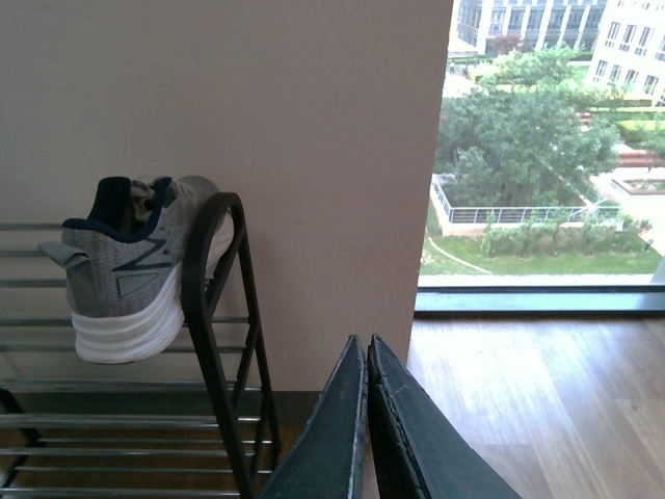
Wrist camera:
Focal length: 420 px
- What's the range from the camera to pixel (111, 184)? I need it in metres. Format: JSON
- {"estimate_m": 0.347}
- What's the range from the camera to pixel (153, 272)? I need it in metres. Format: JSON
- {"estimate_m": 0.318}
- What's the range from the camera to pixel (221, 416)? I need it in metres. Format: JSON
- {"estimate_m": 0.443}
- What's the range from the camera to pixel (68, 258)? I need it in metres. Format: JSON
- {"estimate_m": 0.264}
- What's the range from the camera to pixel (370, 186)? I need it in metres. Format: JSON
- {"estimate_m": 0.532}
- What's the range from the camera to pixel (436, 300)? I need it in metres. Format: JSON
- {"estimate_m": 1.142}
